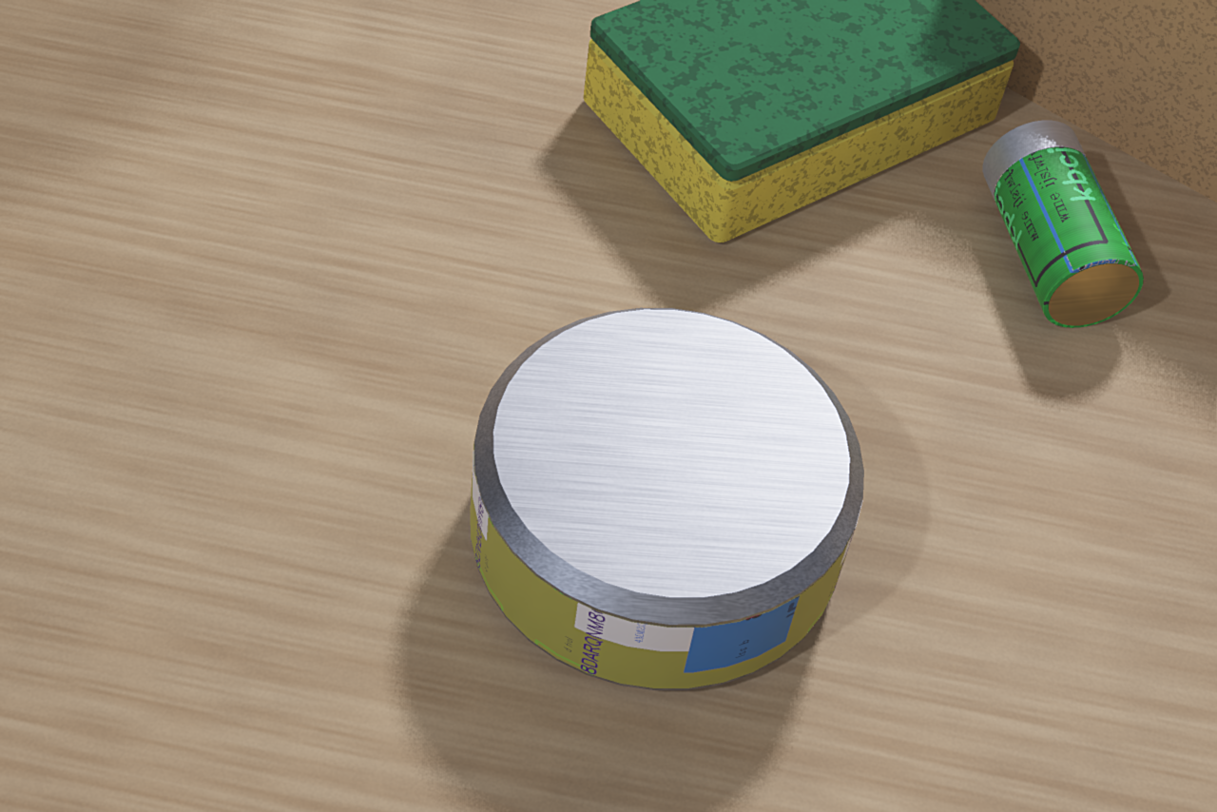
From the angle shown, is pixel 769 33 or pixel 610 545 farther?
pixel 769 33

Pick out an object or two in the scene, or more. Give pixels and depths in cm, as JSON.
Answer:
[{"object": "battery", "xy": [1061, 224], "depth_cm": 47.3}]

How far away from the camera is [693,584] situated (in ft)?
1.26

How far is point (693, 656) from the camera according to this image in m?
0.39

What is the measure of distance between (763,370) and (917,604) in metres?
0.06

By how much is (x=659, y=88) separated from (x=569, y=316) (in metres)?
0.06

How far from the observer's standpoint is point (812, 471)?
0.41 meters

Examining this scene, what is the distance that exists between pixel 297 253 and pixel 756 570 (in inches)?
6.23

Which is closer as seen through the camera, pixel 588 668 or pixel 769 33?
pixel 588 668

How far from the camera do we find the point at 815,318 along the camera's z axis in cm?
47.8

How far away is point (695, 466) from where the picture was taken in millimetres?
403

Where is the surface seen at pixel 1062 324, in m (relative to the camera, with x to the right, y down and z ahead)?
(0.116, -0.021, 0.482)

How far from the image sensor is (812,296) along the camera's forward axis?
0.48m

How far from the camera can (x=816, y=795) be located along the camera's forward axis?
39.6 centimetres

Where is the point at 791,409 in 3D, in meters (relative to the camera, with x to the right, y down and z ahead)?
(0.040, 0.001, 0.414)

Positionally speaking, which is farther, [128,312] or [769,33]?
[769,33]

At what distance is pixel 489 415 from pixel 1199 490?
0.18m

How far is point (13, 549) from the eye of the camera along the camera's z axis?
1.365ft
